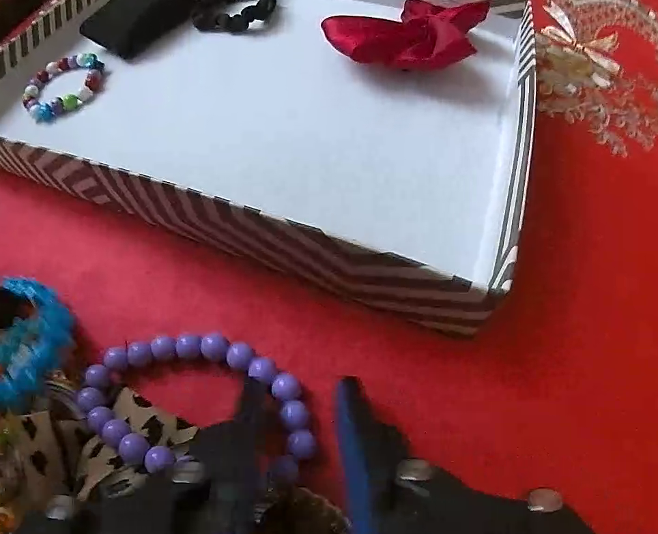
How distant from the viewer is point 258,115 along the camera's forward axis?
19.3 cm

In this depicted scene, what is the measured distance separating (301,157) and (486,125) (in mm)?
92

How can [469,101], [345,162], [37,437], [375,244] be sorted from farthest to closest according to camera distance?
1. [469,101]
2. [345,162]
3. [375,244]
4. [37,437]

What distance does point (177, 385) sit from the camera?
129 mm

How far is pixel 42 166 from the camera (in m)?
0.152

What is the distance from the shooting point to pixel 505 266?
11.2 centimetres

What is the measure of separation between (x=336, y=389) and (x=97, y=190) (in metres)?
0.120

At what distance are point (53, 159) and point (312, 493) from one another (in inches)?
6.15

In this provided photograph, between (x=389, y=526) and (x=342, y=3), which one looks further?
(x=342, y=3)

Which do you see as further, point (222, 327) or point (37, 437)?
point (222, 327)

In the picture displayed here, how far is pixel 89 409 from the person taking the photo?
0.367ft

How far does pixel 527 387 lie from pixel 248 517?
103mm

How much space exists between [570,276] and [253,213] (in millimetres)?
124

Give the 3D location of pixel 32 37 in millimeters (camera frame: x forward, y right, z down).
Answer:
(222, -215, -177)

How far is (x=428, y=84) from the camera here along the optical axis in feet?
0.669

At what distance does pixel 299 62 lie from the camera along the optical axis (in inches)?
8.48

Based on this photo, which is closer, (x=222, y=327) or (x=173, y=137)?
(x=222, y=327)

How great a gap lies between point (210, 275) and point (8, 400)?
88 millimetres

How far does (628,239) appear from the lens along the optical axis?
15.9 centimetres

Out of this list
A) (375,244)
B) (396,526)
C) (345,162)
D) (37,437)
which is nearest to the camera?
(396,526)

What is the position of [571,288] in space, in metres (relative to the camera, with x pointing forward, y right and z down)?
(0.147, 0.096, 0.008)

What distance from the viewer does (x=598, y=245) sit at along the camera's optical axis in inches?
6.18

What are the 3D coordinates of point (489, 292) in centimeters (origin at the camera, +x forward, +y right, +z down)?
(10.6, 4.2, 0.6)
